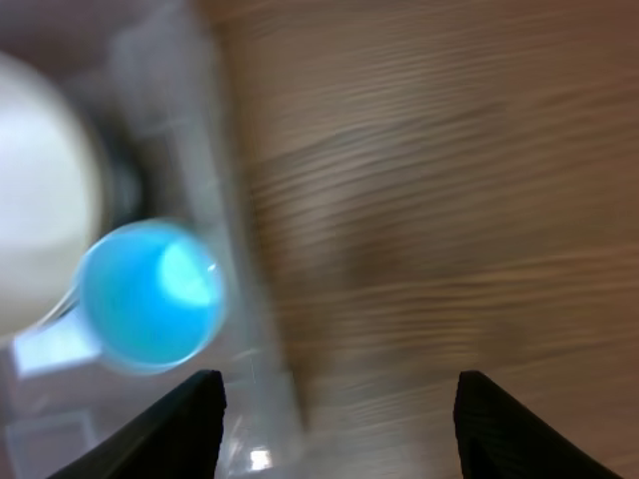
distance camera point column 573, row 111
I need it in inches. It's 12.1 in away.
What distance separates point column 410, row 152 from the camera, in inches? Approximately 12.6 in.
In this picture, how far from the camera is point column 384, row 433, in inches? About 13.4 in from the camera.
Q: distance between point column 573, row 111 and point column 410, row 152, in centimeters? They're about 12.1 cm apart.
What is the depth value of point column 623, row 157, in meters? Depth: 0.306 m.
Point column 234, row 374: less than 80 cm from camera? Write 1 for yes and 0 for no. 1
